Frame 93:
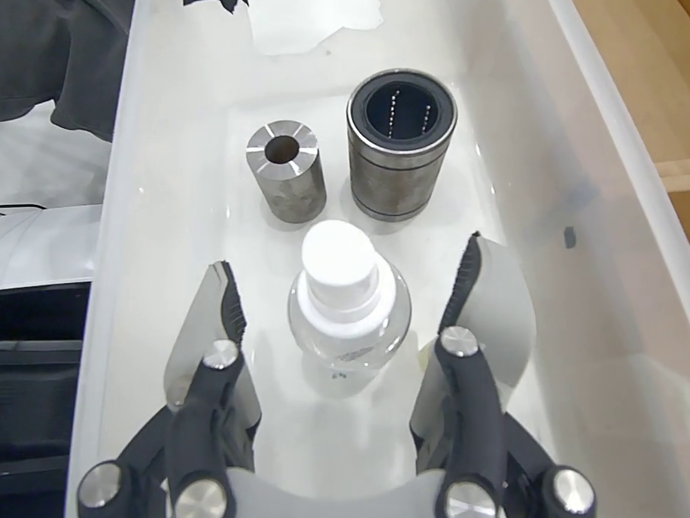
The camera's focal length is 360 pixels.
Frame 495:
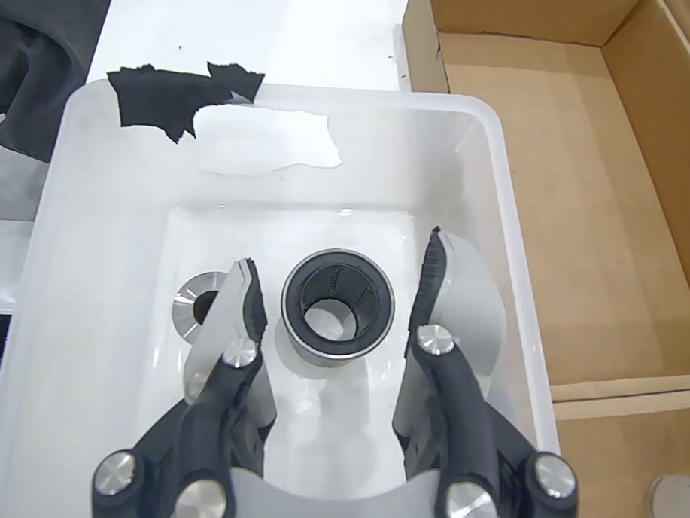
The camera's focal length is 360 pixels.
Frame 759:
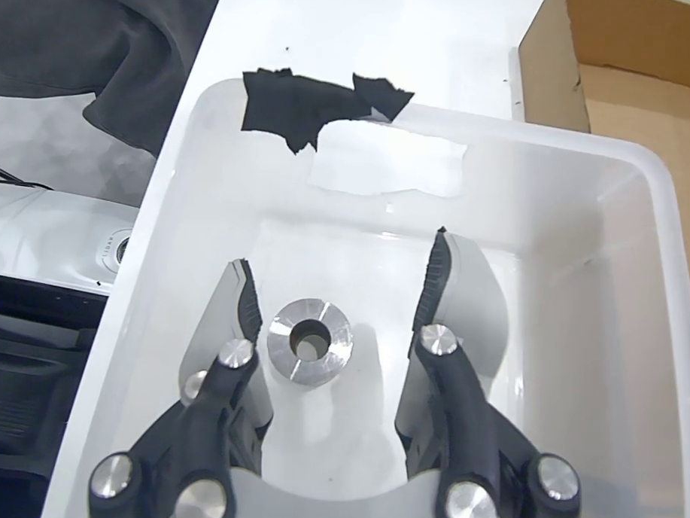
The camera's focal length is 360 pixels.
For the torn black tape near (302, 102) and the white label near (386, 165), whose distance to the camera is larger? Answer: The white label
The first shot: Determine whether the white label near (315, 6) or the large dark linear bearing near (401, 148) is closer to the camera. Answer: The large dark linear bearing
